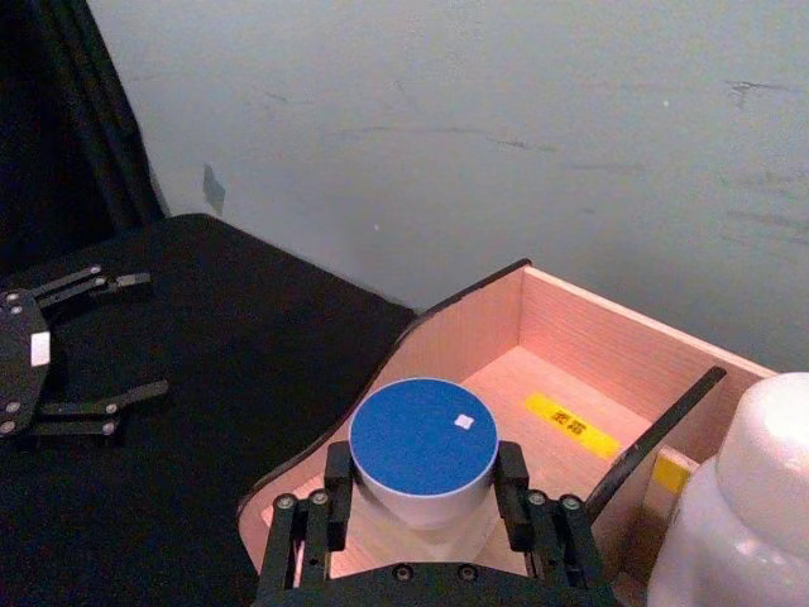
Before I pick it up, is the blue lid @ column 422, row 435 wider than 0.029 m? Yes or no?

yes

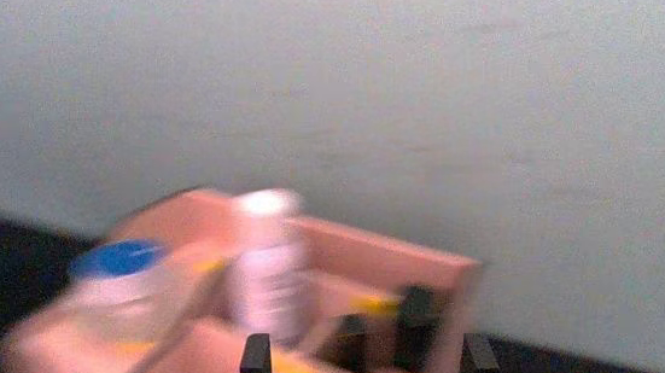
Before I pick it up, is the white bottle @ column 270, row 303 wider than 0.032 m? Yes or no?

yes

